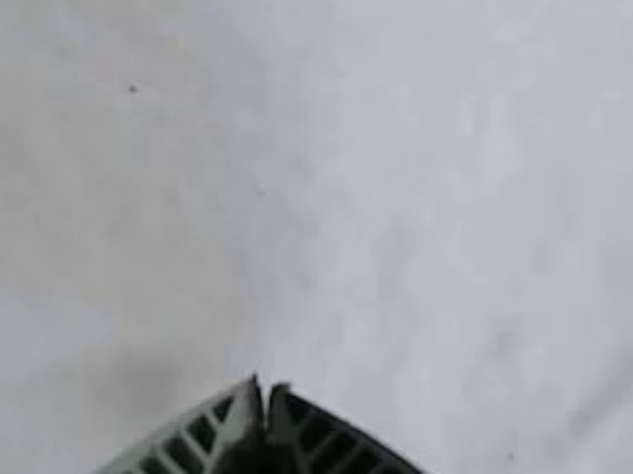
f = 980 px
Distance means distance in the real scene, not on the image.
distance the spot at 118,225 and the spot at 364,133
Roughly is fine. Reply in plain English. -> Approximately 36 mm.
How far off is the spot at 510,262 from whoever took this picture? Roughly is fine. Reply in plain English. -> 137 mm from the camera.
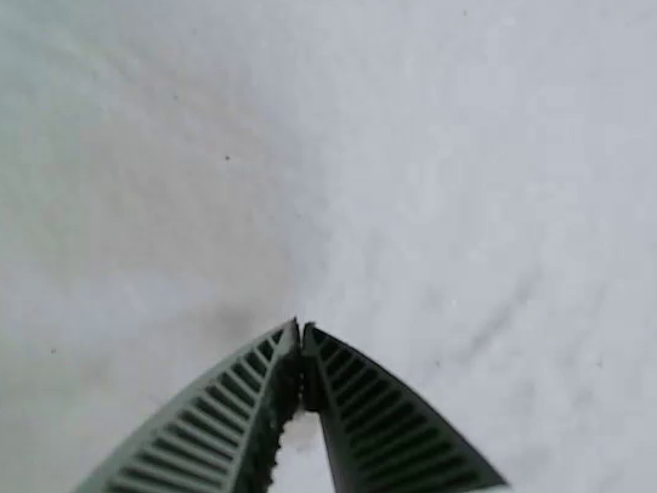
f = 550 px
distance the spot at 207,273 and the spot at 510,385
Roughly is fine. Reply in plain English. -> Approximately 82 mm.
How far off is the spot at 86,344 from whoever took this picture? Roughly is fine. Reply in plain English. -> 139 mm from the camera.
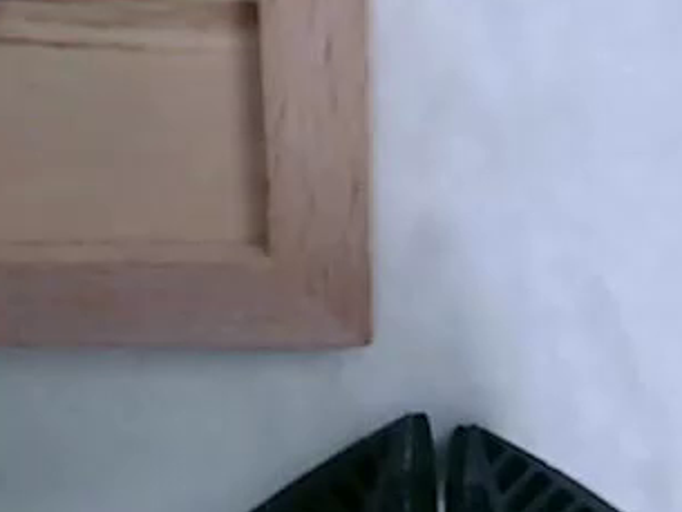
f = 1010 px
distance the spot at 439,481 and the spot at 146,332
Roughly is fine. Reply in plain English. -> Approximately 39 mm.
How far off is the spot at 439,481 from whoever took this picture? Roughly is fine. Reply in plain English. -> 122 mm from the camera.
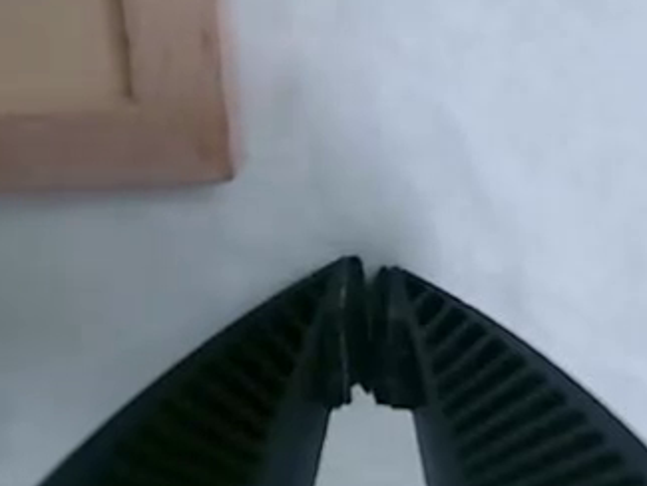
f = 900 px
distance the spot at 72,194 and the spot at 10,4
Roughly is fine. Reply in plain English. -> Approximately 26 mm.
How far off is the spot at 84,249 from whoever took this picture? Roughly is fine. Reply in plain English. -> 125 mm from the camera.
